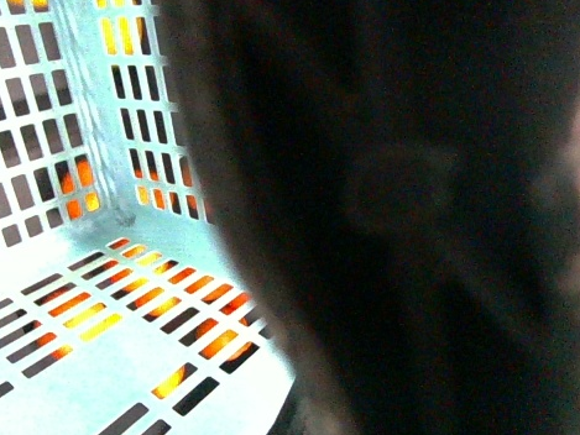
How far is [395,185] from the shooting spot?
9.0cm

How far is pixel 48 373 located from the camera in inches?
9.52

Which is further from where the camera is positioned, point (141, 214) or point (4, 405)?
point (141, 214)

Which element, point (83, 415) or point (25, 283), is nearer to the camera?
point (83, 415)

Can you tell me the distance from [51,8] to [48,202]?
0.385 feet

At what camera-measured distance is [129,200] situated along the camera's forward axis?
32.9cm

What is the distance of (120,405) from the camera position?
0.230m

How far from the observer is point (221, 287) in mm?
294

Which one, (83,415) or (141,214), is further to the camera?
(141,214)

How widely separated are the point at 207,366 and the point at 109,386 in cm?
4.6

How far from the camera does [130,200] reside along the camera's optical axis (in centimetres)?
32.9

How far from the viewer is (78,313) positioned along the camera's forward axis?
0.908 feet

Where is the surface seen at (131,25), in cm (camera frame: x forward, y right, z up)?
(27.5, -8.7, 10.7)

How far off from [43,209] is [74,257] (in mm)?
38

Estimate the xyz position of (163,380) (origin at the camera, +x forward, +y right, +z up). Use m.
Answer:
(0.240, -0.060, -0.078)

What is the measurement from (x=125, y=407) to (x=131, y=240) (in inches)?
5.12

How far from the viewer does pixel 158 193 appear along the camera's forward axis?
335 millimetres

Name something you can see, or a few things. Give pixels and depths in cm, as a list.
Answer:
- slotted basket floor (32,402): 23.0 cm
